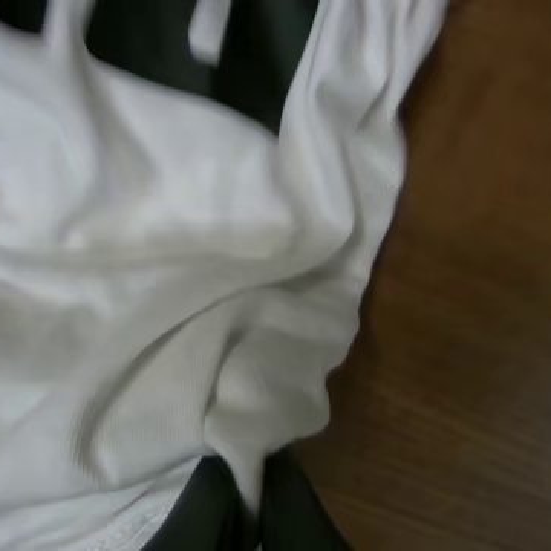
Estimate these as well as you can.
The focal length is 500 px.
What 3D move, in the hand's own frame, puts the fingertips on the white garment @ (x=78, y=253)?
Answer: 4.3 centimetres to the left; 2.3 centimetres up; 4.3 centimetres forward.
